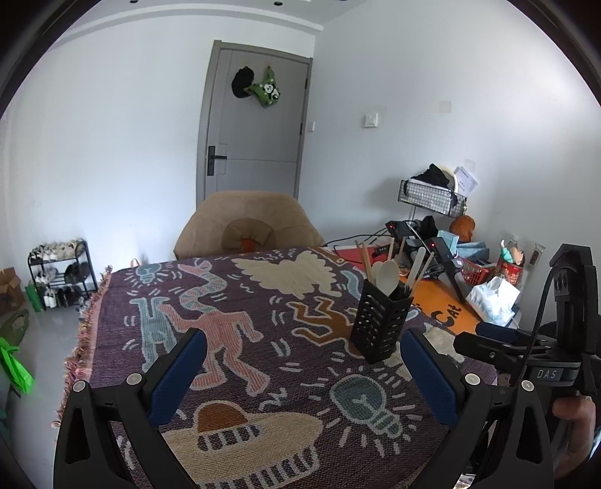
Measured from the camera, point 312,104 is 1.58 meters away.
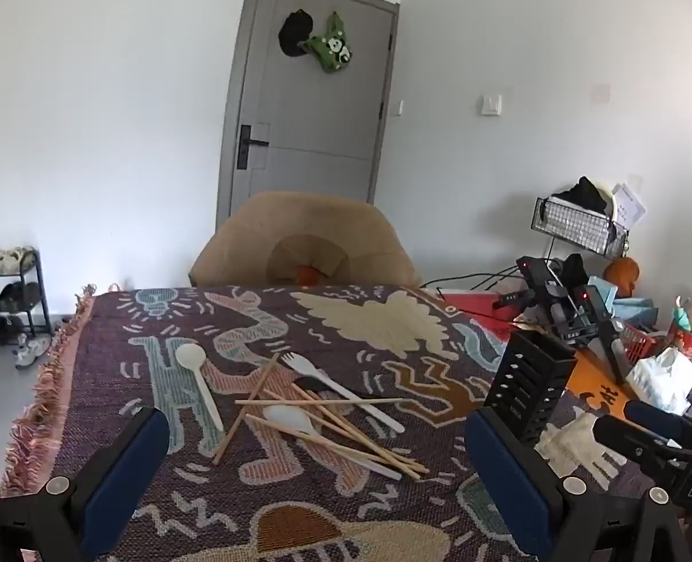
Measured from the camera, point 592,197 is 0.71 meters away.
